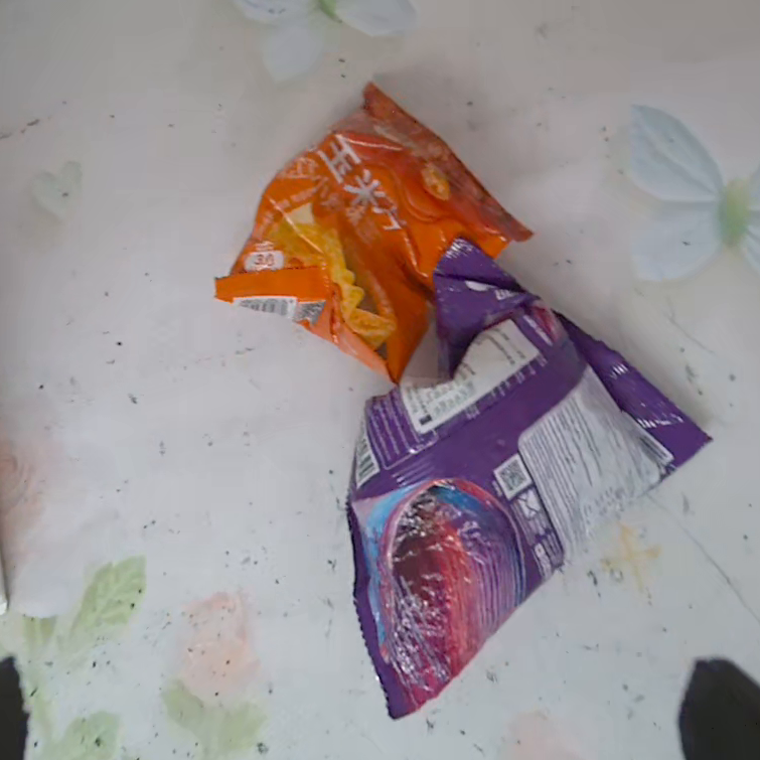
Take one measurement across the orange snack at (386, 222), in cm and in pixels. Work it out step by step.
True size ≈ 10.9 cm
Edges: (295, 321), (451, 153)
Size in pixels = √((451 - 295)² + (321 - 153)²) = 229 px
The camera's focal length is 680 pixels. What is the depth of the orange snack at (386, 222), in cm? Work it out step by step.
Depth = focal length × true size / size in pixels = 680 × 10.9 / 229 = 32.4 cm
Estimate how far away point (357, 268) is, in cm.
28.5
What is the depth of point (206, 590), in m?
0.337
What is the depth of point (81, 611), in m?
0.350
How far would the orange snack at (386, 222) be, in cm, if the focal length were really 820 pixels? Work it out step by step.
Depth = focal length × true size / size in pixels = 820 × 10.9 / 229 = 39.0 cm
